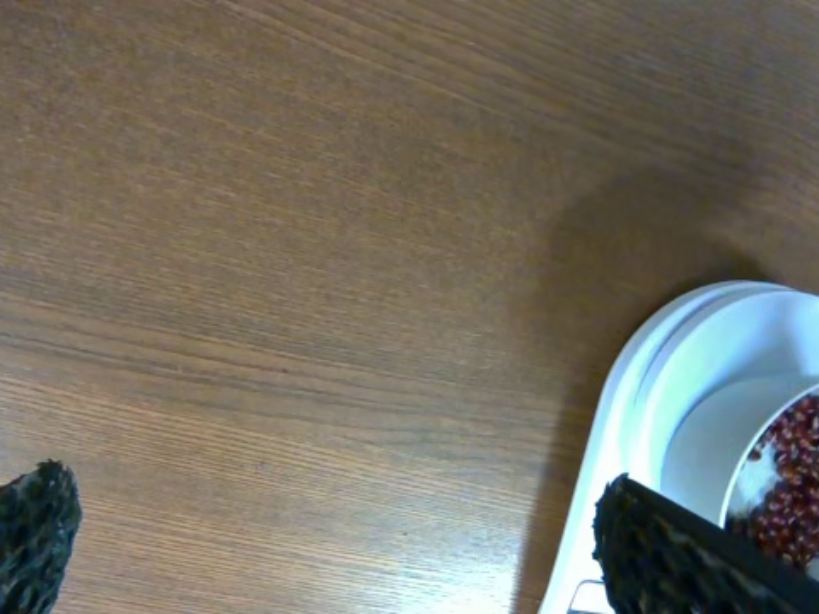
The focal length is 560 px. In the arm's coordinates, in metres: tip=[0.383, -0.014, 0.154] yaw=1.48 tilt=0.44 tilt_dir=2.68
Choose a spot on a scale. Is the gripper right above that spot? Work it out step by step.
Scale: pixel (746, 330)
Where the gripper would land: (285, 365)
Offset right in the picture ≈ 0.209 m
Offset up in the picture ≈ 0.019 m
Picture right, in the arm's axes = (cos(yaw), sin(yaw)) = (cos(1.48), sin(1.48)) = (0.091, 0.996)
Picture up, in the arm's axes = (-sin(yaw), cos(yaw)) = (-0.996, 0.091)
Move = offset right × picture right + offset up × picture up = 0.209 × (0.091, 0.996) + 0.019 × (-0.996, 0.091) = (0.000, 0.210) m
Target = tip + move = (0.383, -0.014) + (0.000, 0.210) = (0.383, 0.196) m
Length of the move = √(0.000² + 0.210²) = 0.210 m
Lined up (within 0.02 m)? 0.210 ≥ 0.02, so no
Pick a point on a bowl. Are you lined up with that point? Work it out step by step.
Bowl: pixel (719, 483)
Where the gripper would land: (285, 365)
Offset right in the picture ≈ 0.174 m
Offset up in the picture ≈ -0.042 m
Picture right, in the arm's axes = (cos(yaw), sin(yaw)) = (cos(1.48), sin(1.48)) = (0.091, 0.996)
Picture up, in the arm's axes = (-sin(yaw), cos(yaw)) = (-0.996, 0.091)
Move = offset right × picture right + offset up × picture up = 0.174 × (0.091, 0.996) + (-0.042) × (-0.996, 0.091) = (0.058, 0.169) m
Target = tip + move = (0.383, -0.014) + (0.058, 0.169) = (0.441, 0.155) m
Length of the move = √(0.058² + 0.169²) = 0.179 m
Lined up (within 0.02 m)? 0.179 ≥ 0.02, so no
